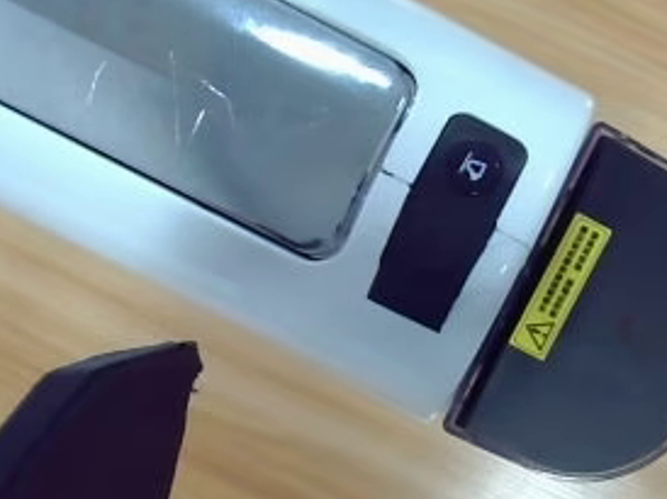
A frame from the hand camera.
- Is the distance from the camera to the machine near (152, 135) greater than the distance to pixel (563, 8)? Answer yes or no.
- No
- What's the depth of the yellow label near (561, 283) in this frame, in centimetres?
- 21.4 centimetres from the camera.
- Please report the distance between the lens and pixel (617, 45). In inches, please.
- Its depth is about 15.1 inches.
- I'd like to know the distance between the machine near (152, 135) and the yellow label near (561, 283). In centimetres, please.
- They're about 11.8 centimetres apart.
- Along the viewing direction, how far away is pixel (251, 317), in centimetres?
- About 19.9 centimetres from the camera.
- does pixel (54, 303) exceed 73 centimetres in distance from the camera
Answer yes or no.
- No
